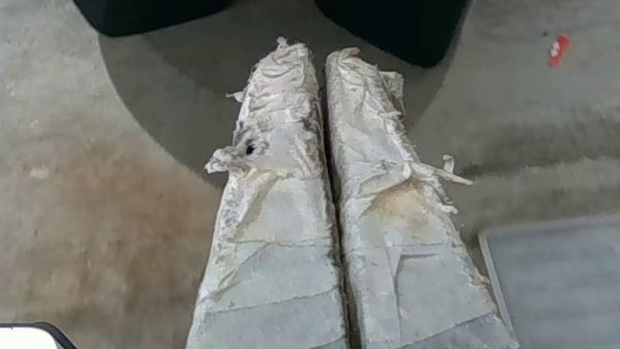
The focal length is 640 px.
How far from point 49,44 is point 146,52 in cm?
17.6

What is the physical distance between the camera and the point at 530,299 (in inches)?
29.38

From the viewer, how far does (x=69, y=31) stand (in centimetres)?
103.2

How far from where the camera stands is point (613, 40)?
0.949 m

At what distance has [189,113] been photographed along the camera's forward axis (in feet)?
3.003

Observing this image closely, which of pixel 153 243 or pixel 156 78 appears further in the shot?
pixel 156 78

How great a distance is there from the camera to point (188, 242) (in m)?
0.807

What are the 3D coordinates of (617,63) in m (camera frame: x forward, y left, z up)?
(0.925, -0.434, 0.159)

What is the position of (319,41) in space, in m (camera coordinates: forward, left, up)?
(0.983, -0.012, 0.207)

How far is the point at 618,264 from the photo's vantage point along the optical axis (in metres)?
0.765

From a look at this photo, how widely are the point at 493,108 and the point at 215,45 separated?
1.404ft

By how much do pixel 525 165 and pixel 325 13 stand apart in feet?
1.272

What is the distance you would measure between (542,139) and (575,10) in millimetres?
261

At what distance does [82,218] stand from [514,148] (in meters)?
0.573

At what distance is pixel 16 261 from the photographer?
0.802m

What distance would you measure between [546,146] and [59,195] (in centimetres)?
65.3

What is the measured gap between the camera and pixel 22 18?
106.0 centimetres

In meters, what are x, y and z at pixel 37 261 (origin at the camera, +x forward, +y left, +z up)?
(0.801, 0.349, -0.110)

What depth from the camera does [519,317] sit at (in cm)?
73.8

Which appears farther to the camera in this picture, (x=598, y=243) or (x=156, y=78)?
(x=156, y=78)
